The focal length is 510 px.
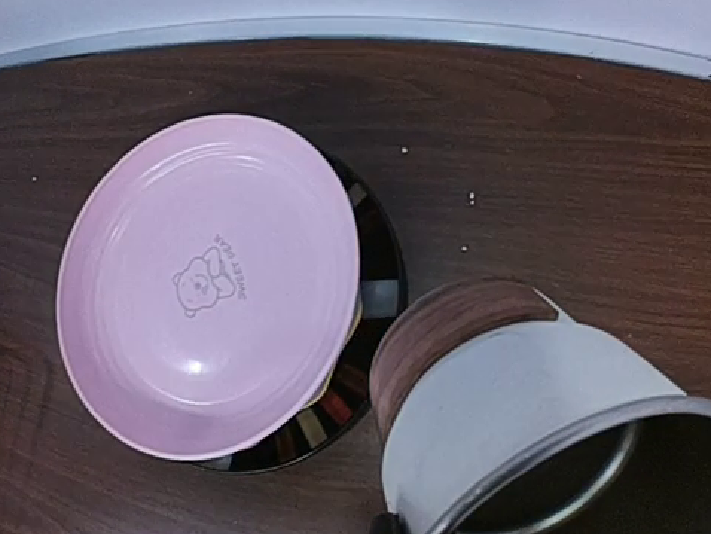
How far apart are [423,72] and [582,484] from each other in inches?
12.50

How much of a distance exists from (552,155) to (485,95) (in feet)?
0.218

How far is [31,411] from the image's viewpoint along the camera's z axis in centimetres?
34.9

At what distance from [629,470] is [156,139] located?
303mm

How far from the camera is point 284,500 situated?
0.302m

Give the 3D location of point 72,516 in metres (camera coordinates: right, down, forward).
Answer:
(-0.228, 0.194, 0.323)

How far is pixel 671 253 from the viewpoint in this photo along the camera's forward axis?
296mm

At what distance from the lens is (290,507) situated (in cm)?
30.0

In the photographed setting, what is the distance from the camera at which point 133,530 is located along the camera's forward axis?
1.027 ft

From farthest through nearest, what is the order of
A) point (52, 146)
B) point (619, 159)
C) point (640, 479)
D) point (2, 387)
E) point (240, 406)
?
point (52, 146), point (2, 387), point (619, 159), point (240, 406), point (640, 479)

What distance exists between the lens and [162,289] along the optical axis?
293 millimetres

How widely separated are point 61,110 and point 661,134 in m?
0.523

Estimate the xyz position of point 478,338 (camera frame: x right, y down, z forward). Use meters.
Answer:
(0.027, 0.016, 0.108)

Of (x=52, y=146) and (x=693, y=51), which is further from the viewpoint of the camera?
(x=52, y=146)

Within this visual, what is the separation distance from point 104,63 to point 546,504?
496 millimetres

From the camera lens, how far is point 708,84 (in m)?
0.318

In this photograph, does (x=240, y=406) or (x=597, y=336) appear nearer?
(x=597, y=336)

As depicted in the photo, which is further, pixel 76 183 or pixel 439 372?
pixel 76 183

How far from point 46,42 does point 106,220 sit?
1.058ft

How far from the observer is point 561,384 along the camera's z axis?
0.080 m

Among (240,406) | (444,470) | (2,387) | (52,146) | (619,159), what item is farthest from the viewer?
(52,146)

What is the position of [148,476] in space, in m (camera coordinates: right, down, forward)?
(-0.151, 0.148, 0.321)

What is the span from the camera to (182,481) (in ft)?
1.037
